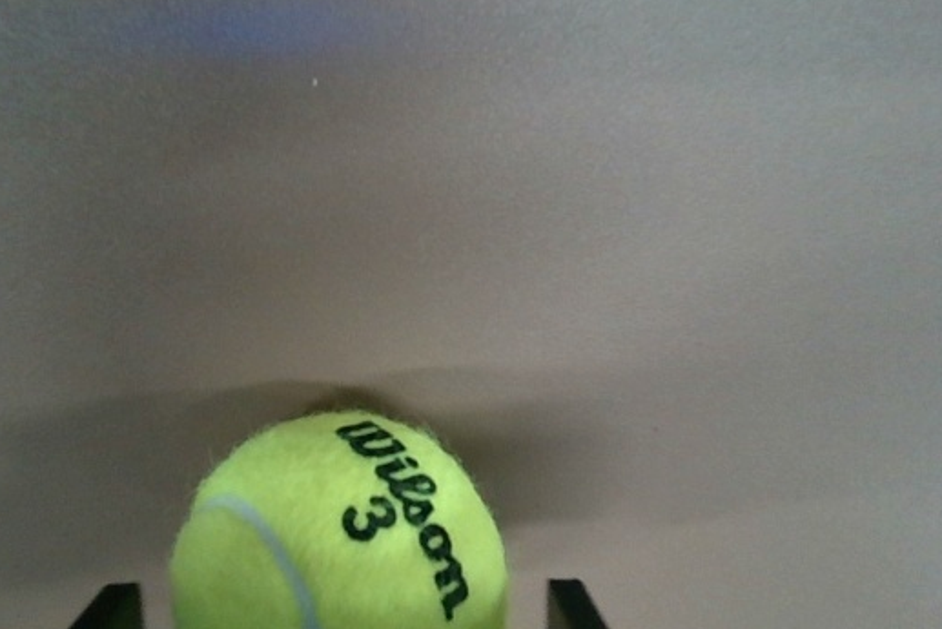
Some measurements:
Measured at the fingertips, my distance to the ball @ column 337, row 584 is 2.1 in.
